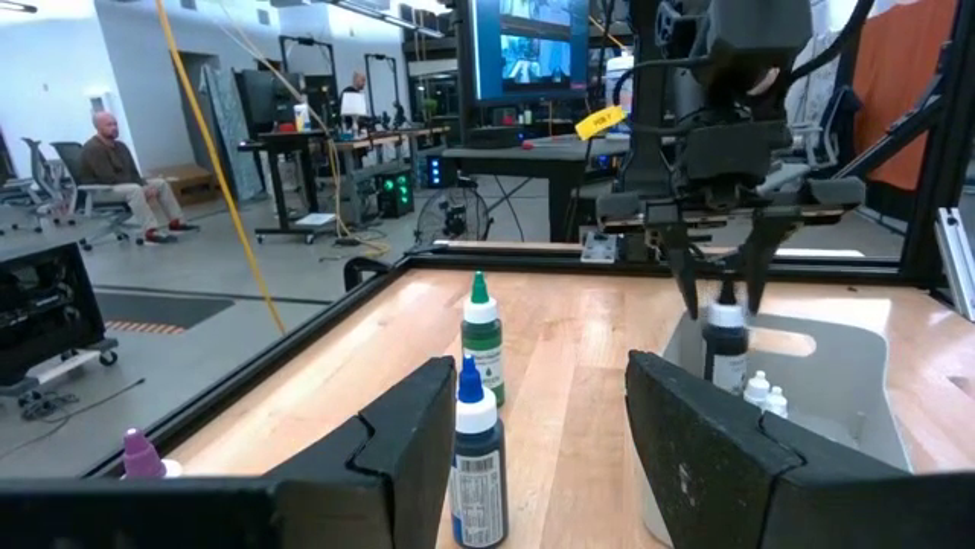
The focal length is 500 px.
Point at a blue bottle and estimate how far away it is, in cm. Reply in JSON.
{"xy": [479, 471], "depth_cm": 27.7}
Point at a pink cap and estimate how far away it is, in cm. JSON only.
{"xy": [140, 456], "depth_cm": 22.3}
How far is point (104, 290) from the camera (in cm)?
350.6
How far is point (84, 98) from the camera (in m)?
4.55
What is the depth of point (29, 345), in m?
2.08
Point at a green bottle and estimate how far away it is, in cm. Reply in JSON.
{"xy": [482, 321], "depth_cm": 40.7}
